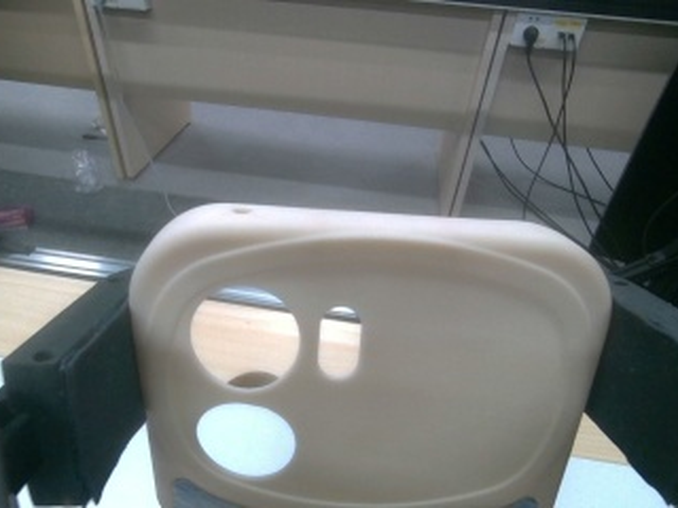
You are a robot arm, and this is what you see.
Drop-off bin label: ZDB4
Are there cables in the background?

Yes, dark ones.

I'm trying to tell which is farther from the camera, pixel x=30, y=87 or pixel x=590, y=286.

pixel x=30, y=87

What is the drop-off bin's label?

ZDB4

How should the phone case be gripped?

Gently, by its side edges.

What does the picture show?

A beige phone case with cutouts is held between two dark gripper fingers, with wooden panels, a grey floor and cables behind it.

